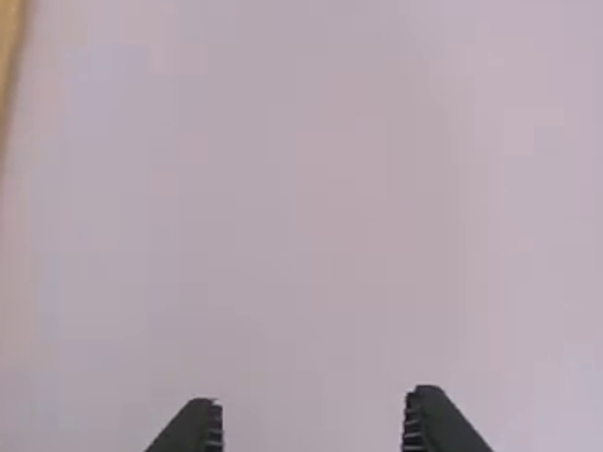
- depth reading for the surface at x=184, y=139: 25.3 centimetres.
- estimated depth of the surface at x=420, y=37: 27.0 centimetres.
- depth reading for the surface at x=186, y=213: 24.2 centimetres.
